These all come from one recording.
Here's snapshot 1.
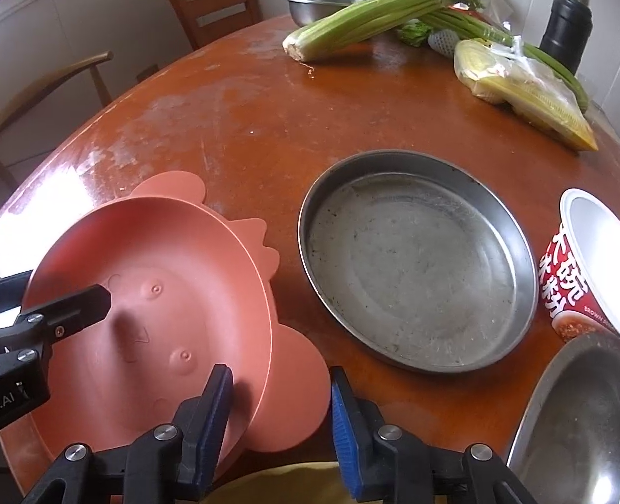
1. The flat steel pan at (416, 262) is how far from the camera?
165 millimeters
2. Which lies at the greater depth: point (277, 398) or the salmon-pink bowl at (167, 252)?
The salmon-pink bowl at (167, 252)
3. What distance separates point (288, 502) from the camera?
86 millimeters
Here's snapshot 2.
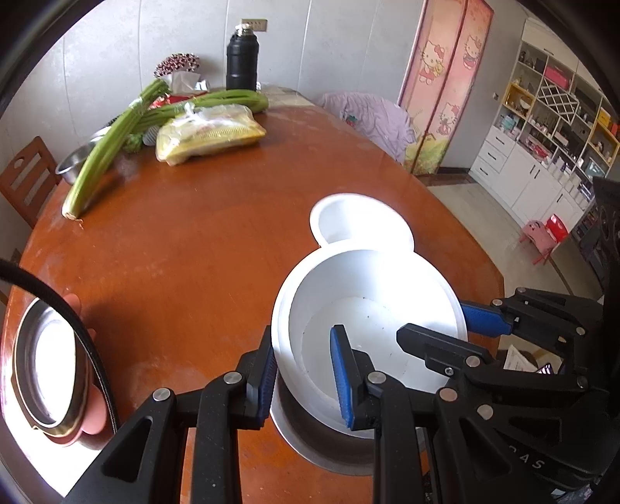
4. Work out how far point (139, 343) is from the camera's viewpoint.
182 millimeters
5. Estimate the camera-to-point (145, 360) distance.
173 millimeters
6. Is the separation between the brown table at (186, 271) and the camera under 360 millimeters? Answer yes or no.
Yes
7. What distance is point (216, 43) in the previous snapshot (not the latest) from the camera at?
384 millimeters
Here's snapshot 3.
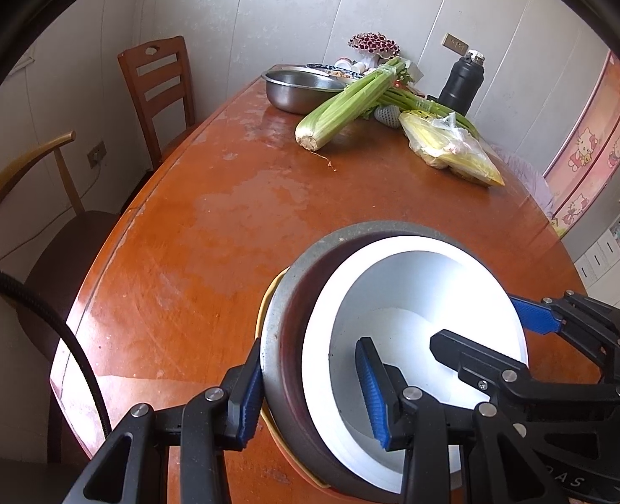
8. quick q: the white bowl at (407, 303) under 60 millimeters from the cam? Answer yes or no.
No
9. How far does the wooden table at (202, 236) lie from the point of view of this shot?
210 millimeters
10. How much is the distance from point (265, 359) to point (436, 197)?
336 millimeters
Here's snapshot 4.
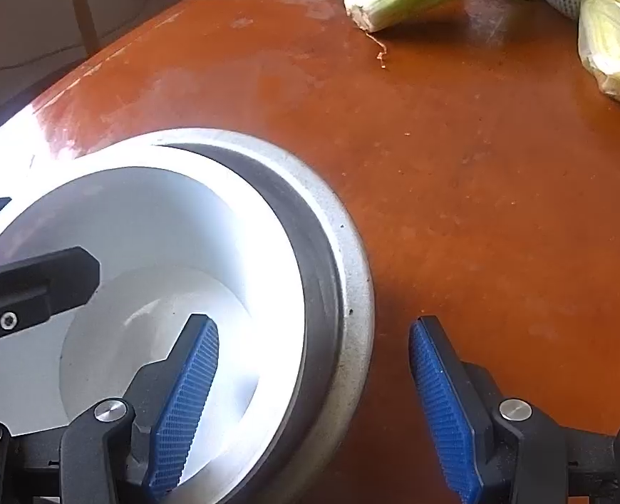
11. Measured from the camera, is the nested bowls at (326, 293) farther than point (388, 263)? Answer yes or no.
No
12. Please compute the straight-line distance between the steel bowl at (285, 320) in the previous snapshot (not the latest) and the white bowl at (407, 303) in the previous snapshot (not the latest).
74 millimeters
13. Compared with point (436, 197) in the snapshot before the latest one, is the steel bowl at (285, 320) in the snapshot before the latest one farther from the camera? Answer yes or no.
No
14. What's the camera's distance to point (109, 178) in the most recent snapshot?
125 millimeters
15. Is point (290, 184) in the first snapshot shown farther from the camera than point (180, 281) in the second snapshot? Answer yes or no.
No
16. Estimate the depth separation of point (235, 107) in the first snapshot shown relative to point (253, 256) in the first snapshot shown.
125 millimeters
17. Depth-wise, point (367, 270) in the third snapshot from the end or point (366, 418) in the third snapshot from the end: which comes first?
Point (366, 418) in the third snapshot from the end
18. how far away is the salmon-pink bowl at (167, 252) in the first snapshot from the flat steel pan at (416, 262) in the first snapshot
137 millimeters
